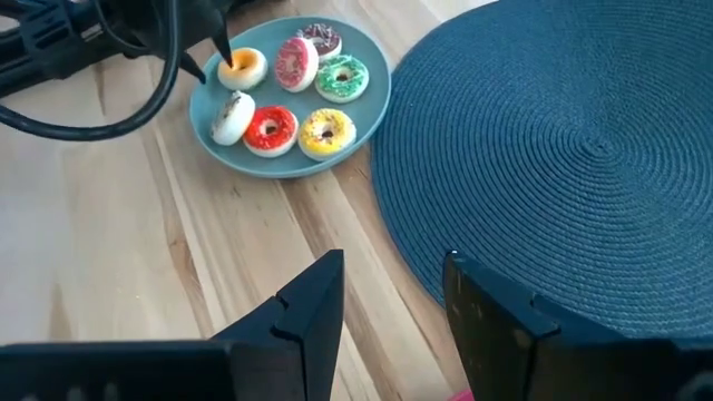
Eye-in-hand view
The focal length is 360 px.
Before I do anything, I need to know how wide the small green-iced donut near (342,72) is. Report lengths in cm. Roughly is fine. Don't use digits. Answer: Five centimetres
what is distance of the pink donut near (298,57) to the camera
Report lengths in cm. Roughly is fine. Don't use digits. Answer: Thirty-three centimetres
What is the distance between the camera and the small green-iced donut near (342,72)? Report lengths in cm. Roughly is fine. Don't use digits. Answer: Thirty-four centimetres
